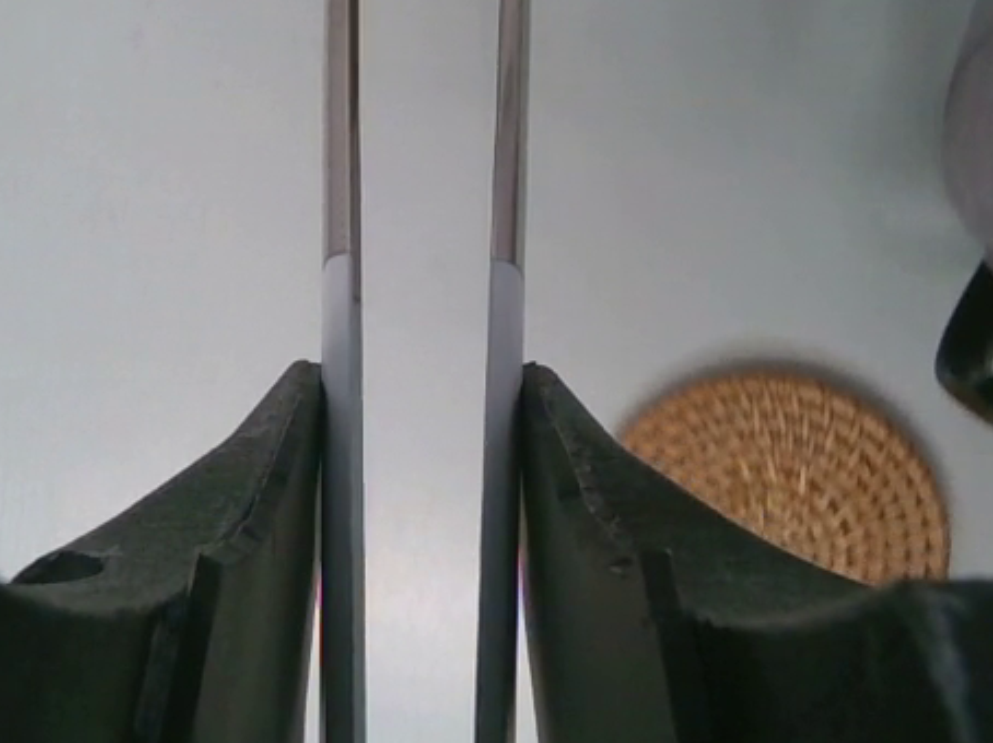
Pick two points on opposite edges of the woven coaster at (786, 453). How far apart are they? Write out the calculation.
Physical span ≈ 8.1 cm
Edge pixels: (672, 393), (947, 541)
Apparent span = √((947 - 672)² + (541 - 393)²) = 312 px
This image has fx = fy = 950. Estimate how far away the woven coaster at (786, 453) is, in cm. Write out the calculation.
Depth = focal length · physical span / apparent span = 950 · 8.1 / 312 = 24.7 cm
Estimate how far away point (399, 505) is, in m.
0.283
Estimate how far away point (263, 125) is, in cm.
28.3
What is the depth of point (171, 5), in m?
0.287
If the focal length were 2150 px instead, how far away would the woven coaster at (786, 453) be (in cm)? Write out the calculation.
Depth = focal length · physical span / apparent span = 2150 · 8.1 / 312 = 55.8 cm
